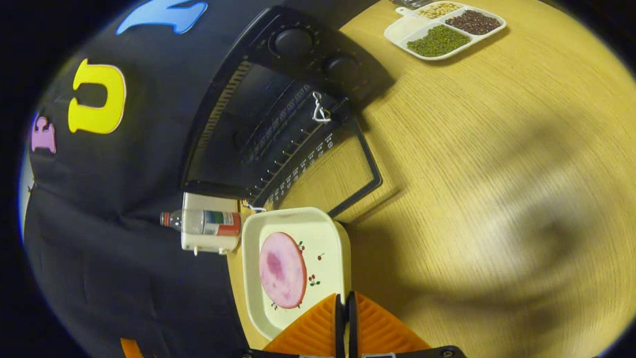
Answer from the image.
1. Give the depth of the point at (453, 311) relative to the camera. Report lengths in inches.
5.1 in
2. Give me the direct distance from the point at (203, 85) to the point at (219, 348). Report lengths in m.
1.300 m
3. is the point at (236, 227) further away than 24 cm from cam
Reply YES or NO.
YES
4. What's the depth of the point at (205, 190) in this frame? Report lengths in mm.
330 mm
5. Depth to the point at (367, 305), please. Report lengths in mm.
107 mm
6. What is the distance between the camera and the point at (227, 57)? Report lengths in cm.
17.4 cm
